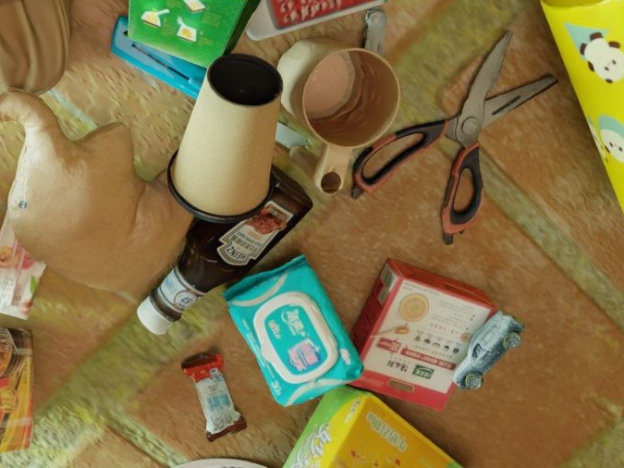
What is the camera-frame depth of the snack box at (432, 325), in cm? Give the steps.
Opposite edges: (445, 277), (387, 396)
True span parallel to the image plane ~ 13.5 cm
Span in pixels = sqrt((445 - 387)**2 + (396 - 277)**2) = 132 px
Focal length ~ 850 px
Distance = focal length * true span / span in pixels = 850 * 13.5 / 132 = 86.9 cm
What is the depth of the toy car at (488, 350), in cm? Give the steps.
Opposite edges: (516, 318), (455, 384)
True span parallel to the image plane ~ 8.8 cm
Span in pixels = sqrt((516 - 455)**2 + (384 - 318)**2) = 90 px
Distance = focal length * true span / span in pixels = 850 * 8.8 / 90 = 83.1 cm
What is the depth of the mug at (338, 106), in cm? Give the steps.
Opposite edges: (333, 39), (333, 194)
True span parallel to the image plane ~ 13.5 cm
Span in pixels = 194 - 39 = 155 px
Distance = focal length * true span / span in pixels = 850 * 13.5 / 155 = 74.0 cm
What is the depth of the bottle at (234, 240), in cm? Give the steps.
Opposite edges: (138, 320), (286, 175)
True span parallel to the image plane ~ 19.6 cm
Span in pixels = sqrt((286 - 138)**2 + (320 - 175)**2) = 207 px
Distance = focal length * true span / span in pixels = 850 * 19.6 / 207 = 80.5 cm
